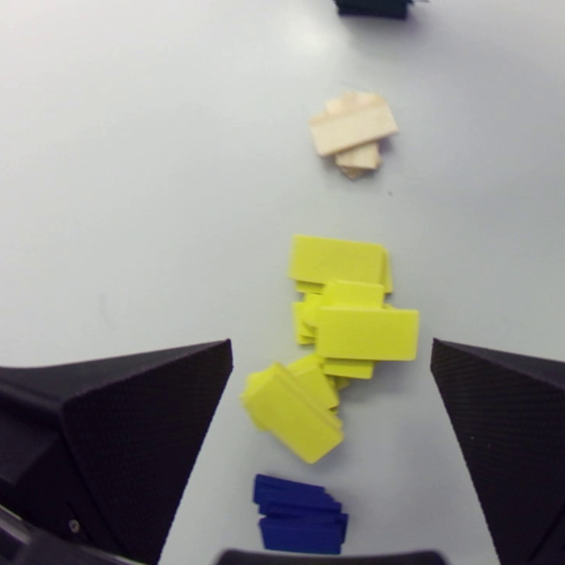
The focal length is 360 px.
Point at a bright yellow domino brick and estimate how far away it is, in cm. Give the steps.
Pixel: (363, 334)
Edge pixels: (318, 332), (417, 335)
Span in the image = sqrt((417 - 318)^2 + (335 - 332)^2) = 99 px
Actual span ≈ 4.2 cm
Depth = focal length * actual span / span in the image = 360 * 4.2 / 99 = 15.3 cm
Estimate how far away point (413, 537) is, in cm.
17.4
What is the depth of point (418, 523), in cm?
17.4
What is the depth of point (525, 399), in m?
0.063
